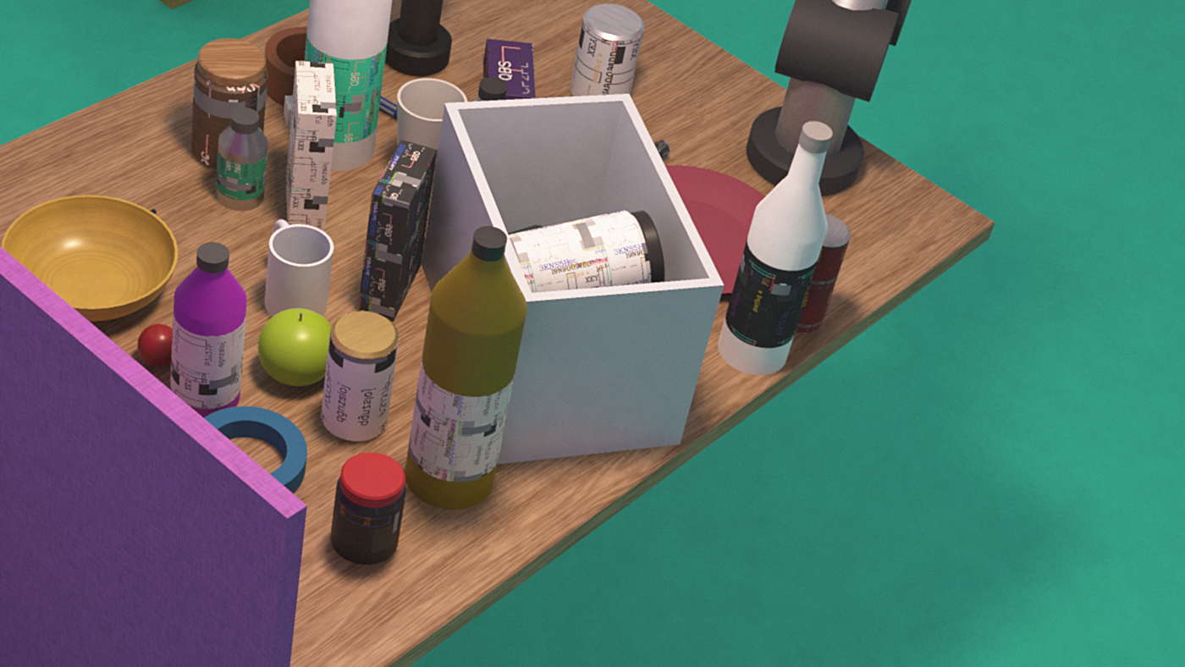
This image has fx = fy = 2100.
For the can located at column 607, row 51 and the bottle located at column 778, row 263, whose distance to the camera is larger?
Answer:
the can
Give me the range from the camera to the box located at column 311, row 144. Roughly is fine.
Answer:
7 feet
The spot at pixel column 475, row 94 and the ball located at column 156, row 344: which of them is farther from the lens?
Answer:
the spot at pixel column 475, row 94
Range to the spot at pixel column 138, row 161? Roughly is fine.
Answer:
8 feet
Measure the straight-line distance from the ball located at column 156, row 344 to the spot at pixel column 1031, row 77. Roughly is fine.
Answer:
9 feet
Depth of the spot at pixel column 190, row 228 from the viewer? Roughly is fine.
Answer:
7 feet
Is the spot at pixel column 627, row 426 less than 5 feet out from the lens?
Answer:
no
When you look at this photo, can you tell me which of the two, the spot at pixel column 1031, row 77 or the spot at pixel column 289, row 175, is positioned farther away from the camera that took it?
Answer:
the spot at pixel column 1031, row 77
